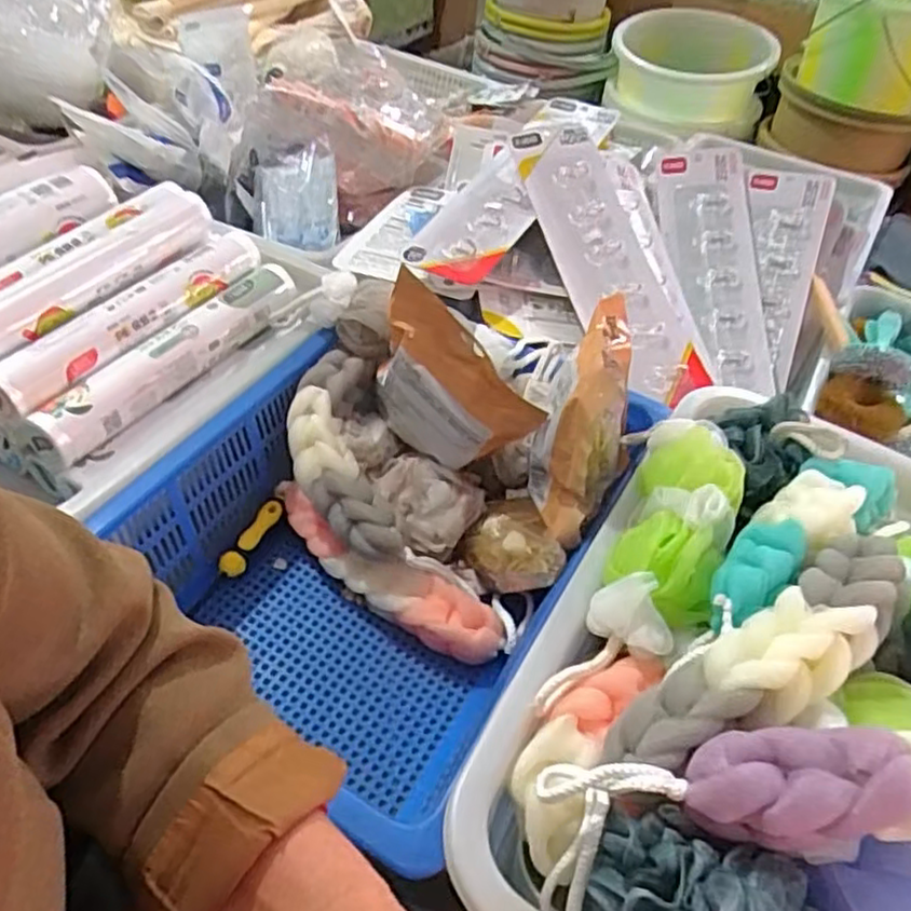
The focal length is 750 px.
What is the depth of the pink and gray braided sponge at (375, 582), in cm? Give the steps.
Endpoints: (279, 495), (508, 640)
Real span ~ 25.1 cm
Apparent span = sqrt((508 - 279)**2 + (640 - 495)**2) = 271 px
Depth = focal length * real span / apparent span = 750 * 25.1 / 271 = 69.5 cm
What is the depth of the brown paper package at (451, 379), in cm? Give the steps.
Endpoints: (399, 271), (542, 425)
Real span ~ 19.8 cm
Apparent span = sqrt((542 - 399)**2 + (425 - 271)**2) = 210 px
Depth = focal length * real span / apparent span = 750 * 19.8 / 210 = 70.7 cm
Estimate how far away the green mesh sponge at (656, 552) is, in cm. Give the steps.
Endpoints: (712, 425), (637, 648)
Real span ~ 17.5 cm
Apparent span = sqrt((712 - 637)**2 + (648 - 425)**2) = 235 px
Depth = focal length * real span / apparent span = 750 * 17.5 / 235 = 55.9 cm
